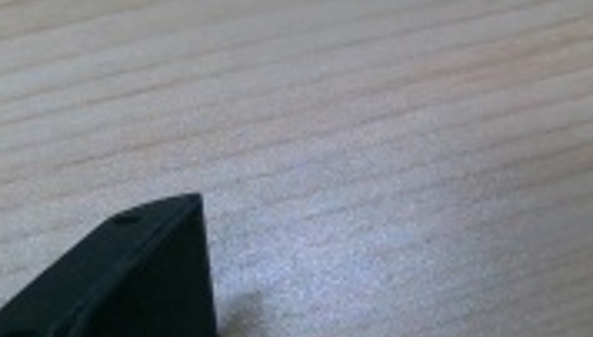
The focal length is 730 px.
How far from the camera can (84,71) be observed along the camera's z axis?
0.437 ft

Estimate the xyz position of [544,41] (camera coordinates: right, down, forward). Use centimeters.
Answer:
(4.3, -2.2, 12.2)

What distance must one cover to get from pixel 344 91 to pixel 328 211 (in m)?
0.023

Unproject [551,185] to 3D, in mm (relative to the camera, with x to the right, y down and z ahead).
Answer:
(40, 3, 108)

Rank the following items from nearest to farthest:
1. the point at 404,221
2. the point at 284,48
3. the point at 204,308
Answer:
the point at 204,308 → the point at 404,221 → the point at 284,48

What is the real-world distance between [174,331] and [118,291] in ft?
0.039

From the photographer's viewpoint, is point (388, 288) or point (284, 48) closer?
point (388, 288)

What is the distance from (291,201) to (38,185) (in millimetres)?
40

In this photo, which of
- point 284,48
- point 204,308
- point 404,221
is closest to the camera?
point 204,308

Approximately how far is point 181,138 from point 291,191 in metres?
0.021

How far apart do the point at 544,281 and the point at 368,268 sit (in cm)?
2.6

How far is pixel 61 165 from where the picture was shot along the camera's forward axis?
124 mm

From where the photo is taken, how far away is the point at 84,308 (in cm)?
6.8

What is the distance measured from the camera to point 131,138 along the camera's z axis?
124 millimetres

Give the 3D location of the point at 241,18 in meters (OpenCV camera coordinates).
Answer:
(-0.009, -0.027, 0.135)

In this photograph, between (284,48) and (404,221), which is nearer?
(404,221)

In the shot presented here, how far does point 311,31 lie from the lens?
13.1 centimetres

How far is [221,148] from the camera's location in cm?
12.1

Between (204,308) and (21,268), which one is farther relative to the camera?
(21,268)

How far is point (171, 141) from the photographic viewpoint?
0.123 m

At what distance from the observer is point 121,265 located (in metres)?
0.074

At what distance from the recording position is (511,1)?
0.128 meters
